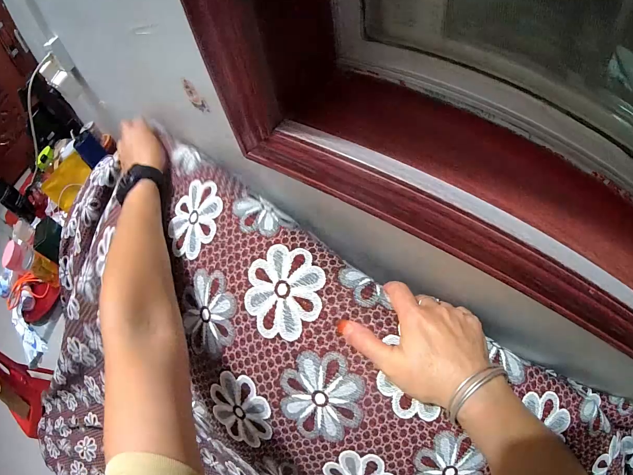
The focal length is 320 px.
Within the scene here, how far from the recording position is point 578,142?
0.17 metres

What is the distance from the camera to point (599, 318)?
0.16 metres

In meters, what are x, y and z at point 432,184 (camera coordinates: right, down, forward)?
(0.073, -0.035, 0.191)

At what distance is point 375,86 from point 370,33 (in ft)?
0.17

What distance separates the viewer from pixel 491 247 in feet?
0.61

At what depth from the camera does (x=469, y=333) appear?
237mm

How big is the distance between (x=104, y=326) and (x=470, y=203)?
288 mm

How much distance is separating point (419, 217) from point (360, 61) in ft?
0.48

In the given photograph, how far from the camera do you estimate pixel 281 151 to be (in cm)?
25.6

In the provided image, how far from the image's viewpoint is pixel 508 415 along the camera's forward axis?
18.4 centimetres

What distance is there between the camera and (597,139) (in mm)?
151

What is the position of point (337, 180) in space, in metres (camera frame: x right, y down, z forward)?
(0.015, -0.043, 0.239)

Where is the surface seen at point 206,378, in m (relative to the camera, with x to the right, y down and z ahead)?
(-0.122, 0.148, 0.305)

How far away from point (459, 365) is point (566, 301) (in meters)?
0.10

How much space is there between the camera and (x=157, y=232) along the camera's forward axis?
31.1cm

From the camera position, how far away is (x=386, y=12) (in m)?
0.20
